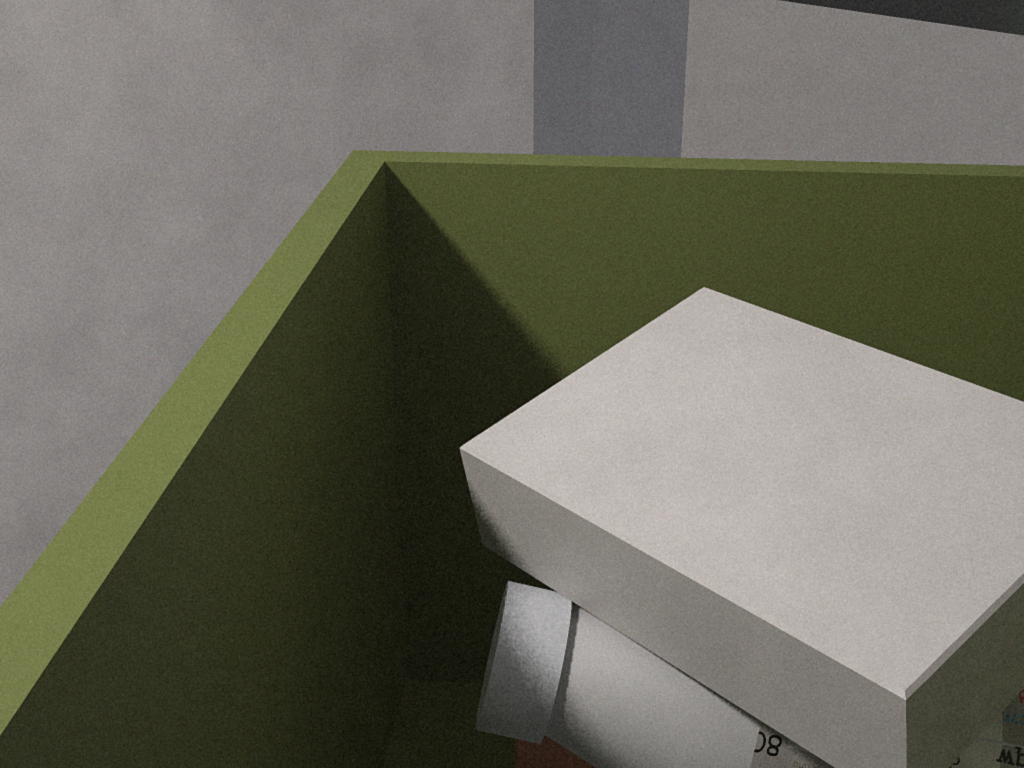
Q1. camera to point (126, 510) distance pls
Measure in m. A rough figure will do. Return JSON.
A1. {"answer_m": 0.18}

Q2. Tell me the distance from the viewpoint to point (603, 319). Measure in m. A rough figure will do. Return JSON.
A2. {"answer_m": 0.36}

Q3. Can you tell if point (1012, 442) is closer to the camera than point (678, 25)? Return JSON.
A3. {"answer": true}

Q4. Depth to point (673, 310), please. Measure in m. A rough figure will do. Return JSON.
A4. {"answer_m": 0.29}

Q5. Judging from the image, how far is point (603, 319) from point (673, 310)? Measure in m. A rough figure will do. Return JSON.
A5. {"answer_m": 0.06}

